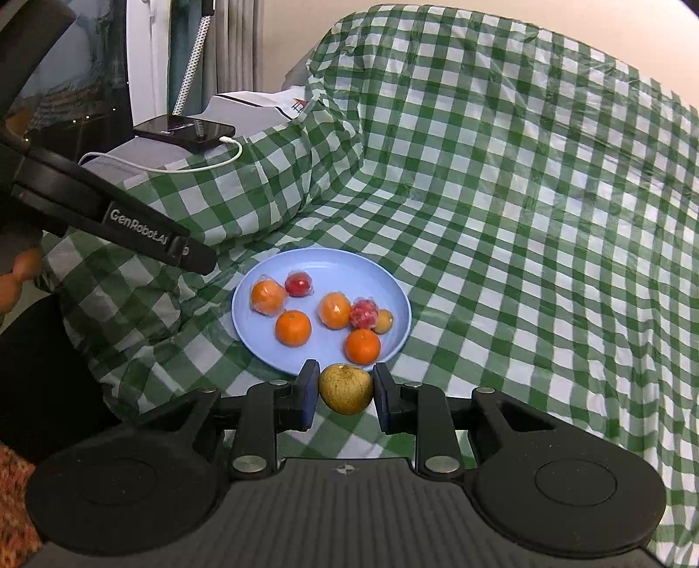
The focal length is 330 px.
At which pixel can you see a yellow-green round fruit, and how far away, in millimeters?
[346, 388], 128 millimeters

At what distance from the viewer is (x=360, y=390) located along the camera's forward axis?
0.128 m

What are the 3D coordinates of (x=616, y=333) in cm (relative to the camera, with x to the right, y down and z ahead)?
(42.7, 6.7, 38.3)

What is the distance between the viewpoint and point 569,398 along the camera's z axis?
305mm

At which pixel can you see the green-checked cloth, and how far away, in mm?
[524, 262], 492 mm

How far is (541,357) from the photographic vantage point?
35.1cm

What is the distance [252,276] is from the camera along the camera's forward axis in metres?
0.381

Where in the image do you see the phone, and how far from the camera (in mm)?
(186, 131), 366 mm

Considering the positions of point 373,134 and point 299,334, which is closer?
point 299,334

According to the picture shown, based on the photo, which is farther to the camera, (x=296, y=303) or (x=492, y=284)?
(x=492, y=284)

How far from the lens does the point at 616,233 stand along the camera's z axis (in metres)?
0.470

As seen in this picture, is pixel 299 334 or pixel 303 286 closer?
pixel 299 334

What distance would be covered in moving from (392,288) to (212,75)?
849 mm

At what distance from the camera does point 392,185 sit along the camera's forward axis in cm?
62.7

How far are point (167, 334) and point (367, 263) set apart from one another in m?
0.259

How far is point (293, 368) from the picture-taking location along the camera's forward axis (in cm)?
31.6

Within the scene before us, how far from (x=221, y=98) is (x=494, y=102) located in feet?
1.697

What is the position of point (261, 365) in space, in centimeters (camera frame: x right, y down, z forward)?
(-8.7, 7.5, 31.4)

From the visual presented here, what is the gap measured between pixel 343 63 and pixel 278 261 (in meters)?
0.504

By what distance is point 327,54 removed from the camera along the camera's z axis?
610 mm
